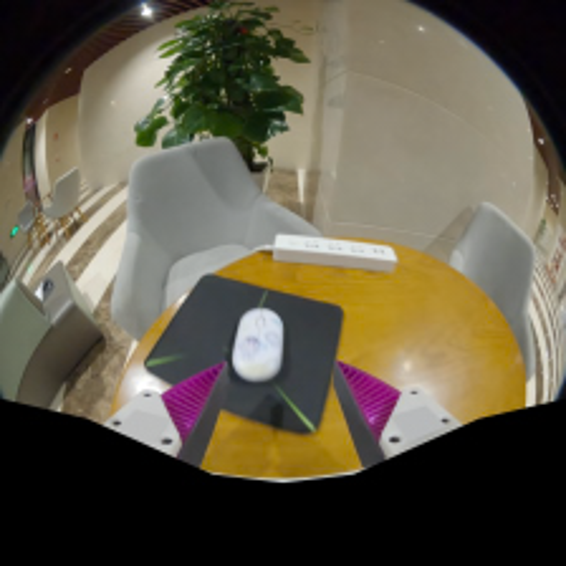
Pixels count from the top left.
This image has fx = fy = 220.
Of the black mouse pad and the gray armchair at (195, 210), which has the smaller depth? The black mouse pad
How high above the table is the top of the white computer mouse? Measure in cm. 3.0 cm
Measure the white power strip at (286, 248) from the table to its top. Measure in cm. 2.9 cm
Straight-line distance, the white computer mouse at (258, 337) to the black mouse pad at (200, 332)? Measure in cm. 9.2 cm
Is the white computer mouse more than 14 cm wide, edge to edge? Nope
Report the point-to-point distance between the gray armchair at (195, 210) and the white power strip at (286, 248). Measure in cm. 61.7 cm
